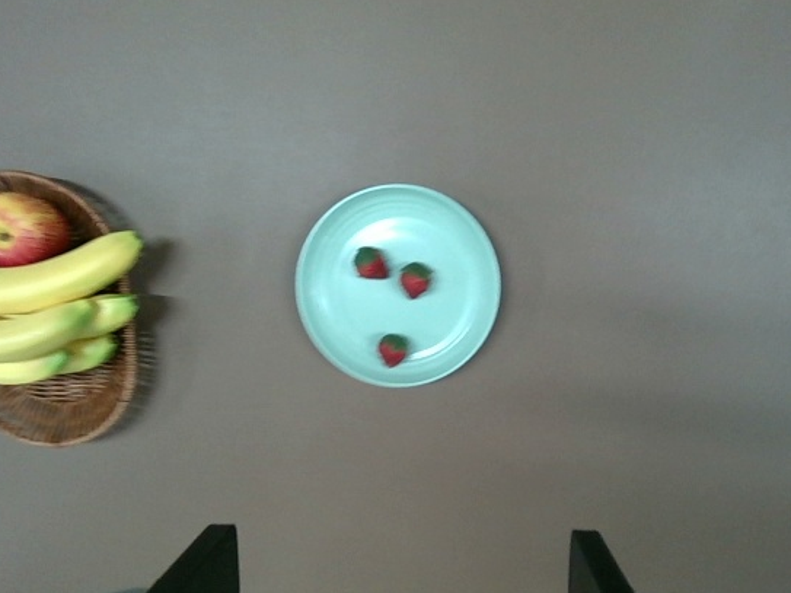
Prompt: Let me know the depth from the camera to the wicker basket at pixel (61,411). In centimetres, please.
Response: It's roughly 60.2 centimetres from the lens.

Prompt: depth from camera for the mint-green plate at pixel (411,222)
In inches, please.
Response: 22.0 inches, roughly.

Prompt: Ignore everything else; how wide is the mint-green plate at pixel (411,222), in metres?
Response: The mint-green plate at pixel (411,222): about 0.201 metres.

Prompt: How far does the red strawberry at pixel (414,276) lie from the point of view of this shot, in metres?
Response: Close to 0.551 metres.

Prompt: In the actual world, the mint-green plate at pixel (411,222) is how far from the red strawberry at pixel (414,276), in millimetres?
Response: Best guess: 55 millimetres.

